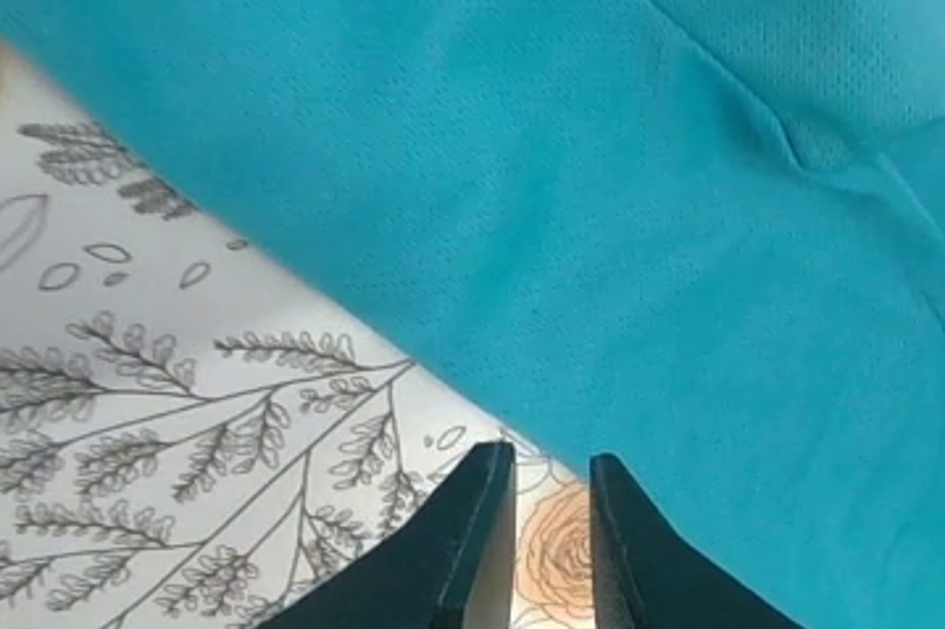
- Is the teal cloth at pixel (864, 119) closest to the right or left edge of the photo?
- right
- If the image were rotated 180 degrees, which side would the flowered table cover at pixel (38, 409) be on, left or right?
- right
